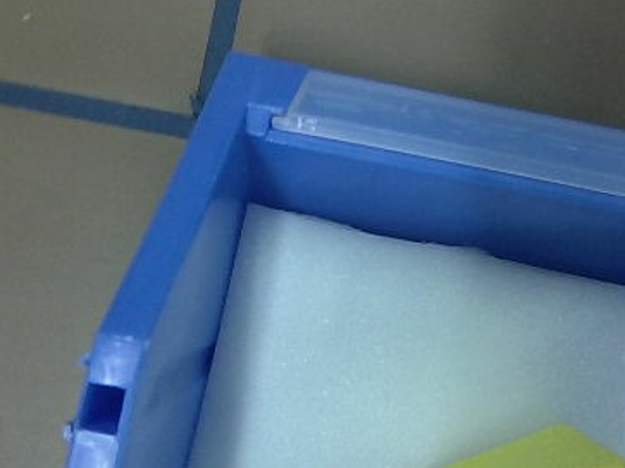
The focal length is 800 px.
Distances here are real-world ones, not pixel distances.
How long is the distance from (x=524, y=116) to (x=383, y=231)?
6.5 cm

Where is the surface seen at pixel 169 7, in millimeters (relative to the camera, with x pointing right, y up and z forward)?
(-56, 90, 319)

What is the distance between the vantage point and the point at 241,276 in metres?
0.282

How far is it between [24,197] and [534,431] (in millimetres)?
211

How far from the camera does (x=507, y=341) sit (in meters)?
0.282

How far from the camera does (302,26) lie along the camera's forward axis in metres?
0.318

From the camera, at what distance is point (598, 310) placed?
0.927 feet

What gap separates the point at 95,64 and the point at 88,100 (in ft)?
0.048

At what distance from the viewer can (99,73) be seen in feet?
1.041

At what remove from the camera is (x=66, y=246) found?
0.315 m

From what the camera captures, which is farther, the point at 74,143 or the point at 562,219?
the point at 74,143

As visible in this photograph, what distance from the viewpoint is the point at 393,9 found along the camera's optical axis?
1.045 feet

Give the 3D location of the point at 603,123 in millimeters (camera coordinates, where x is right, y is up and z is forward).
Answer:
(118, 45, 317)

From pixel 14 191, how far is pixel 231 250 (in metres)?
0.103

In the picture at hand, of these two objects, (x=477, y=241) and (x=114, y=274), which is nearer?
(x=477, y=241)

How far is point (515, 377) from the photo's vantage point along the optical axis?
0.282m

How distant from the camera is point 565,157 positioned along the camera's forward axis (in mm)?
253

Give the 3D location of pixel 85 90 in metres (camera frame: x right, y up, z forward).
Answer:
(-0.088, 0.056, 0.317)

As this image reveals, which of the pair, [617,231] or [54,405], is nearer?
[617,231]

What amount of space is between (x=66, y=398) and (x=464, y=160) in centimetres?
17.8

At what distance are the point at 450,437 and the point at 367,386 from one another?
0.035 m
